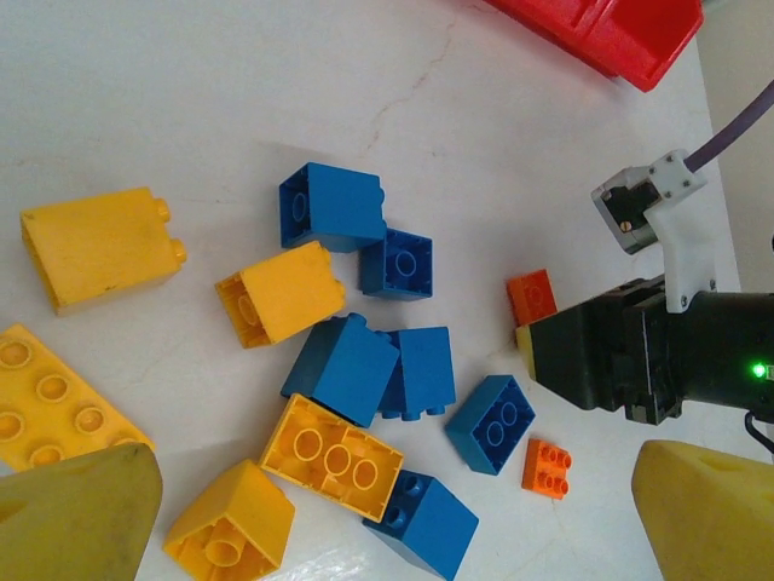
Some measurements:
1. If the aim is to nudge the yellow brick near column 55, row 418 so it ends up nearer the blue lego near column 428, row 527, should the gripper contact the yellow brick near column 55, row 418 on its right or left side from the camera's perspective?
Left
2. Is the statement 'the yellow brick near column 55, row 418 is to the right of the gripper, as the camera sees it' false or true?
False
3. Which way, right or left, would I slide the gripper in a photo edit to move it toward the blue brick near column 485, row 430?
Right
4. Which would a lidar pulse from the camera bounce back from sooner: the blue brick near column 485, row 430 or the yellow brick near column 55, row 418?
The yellow brick
